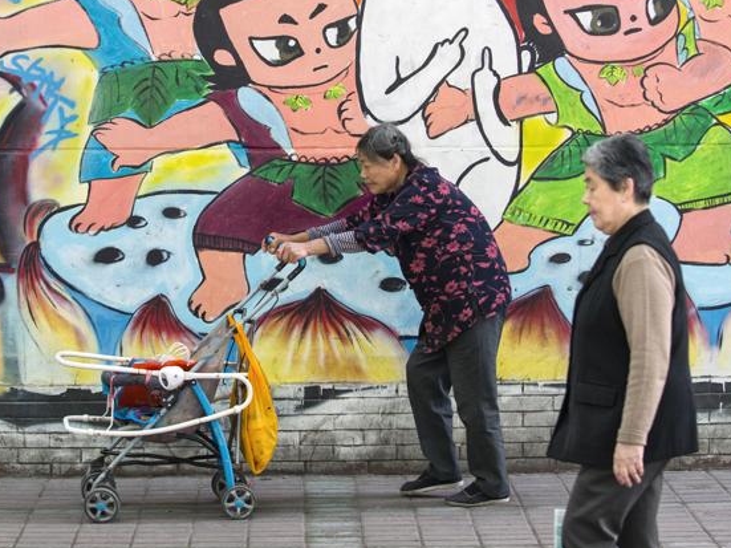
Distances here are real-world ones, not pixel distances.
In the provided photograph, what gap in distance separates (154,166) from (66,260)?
26.4 inches

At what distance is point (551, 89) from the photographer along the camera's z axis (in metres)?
7.76

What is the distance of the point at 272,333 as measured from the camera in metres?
7.82

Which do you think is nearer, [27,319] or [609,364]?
[609,364]

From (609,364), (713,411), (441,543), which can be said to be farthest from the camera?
(713,411)

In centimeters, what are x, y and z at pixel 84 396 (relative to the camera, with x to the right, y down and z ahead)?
(-148, 64, 781)

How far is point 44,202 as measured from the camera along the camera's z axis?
767 cm

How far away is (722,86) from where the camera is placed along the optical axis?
783cm

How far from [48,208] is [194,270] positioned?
2.67 feet

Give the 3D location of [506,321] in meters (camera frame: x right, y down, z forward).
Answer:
(0.75, 0.25, 7.89)

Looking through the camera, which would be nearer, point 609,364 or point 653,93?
point 609,364

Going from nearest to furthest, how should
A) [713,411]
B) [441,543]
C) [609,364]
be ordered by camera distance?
[609,364], [441,543], [713,411]

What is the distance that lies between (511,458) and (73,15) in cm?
327

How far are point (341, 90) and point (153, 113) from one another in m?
0.98

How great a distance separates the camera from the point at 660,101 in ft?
25.6

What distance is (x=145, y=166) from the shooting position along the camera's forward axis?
7.67 m

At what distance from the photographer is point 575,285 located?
790cm

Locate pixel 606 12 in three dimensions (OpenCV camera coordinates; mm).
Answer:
(1271, -1376, 7771)

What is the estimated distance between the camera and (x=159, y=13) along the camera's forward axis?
7.59 m

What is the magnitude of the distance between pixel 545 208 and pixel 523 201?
0.13m

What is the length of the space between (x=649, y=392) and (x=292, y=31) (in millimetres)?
3580

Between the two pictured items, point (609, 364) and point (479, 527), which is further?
point (479, 527)

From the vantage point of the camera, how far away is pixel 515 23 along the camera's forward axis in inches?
304
